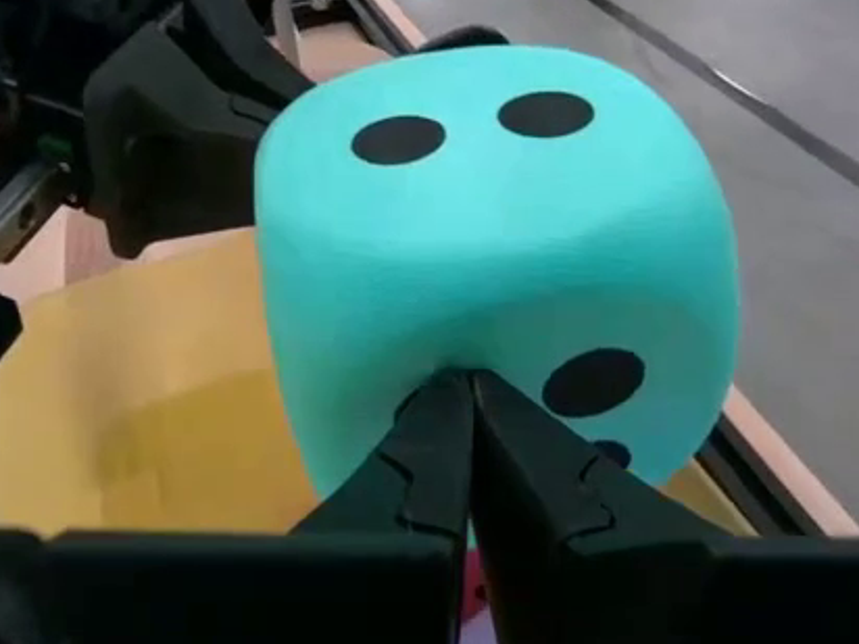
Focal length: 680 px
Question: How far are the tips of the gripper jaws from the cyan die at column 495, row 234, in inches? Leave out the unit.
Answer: 1.0

